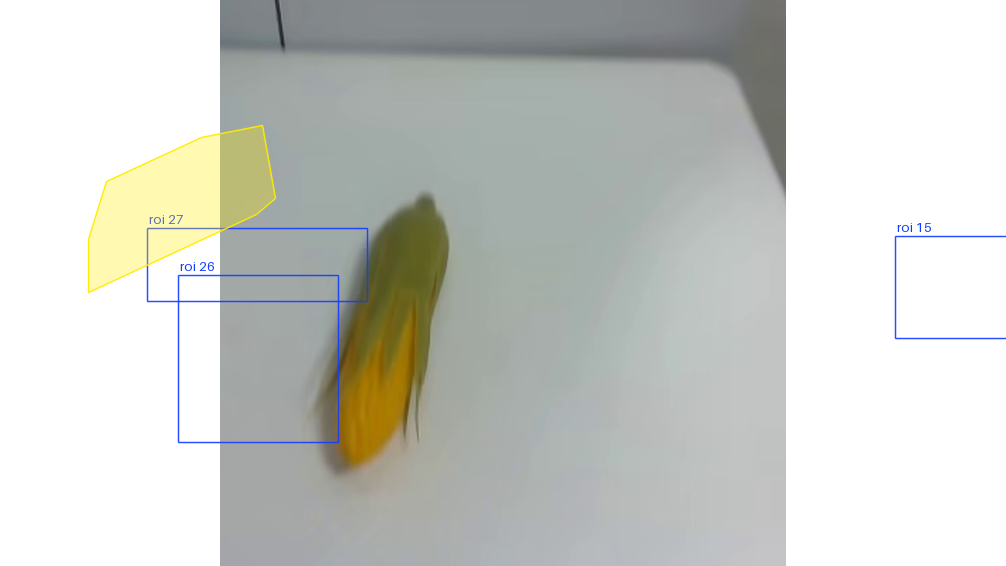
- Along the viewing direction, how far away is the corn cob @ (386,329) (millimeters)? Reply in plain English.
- The camera depth at the corn cob @ (386,329) is 484 mm.
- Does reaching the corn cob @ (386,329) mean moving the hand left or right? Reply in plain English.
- Measured against the claw, the corn cob @ (386,329) lies left.
